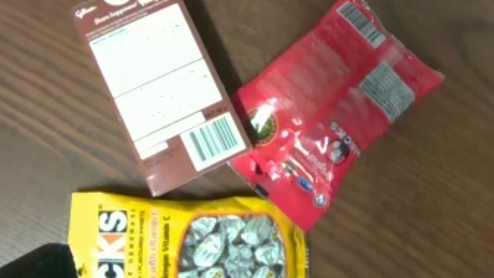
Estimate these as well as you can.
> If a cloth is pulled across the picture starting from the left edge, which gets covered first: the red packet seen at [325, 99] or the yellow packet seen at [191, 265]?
the yellow packet
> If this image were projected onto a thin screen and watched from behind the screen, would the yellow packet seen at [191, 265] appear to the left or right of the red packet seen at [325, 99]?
right
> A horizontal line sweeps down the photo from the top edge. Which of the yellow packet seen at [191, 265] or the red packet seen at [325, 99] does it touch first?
the red packet
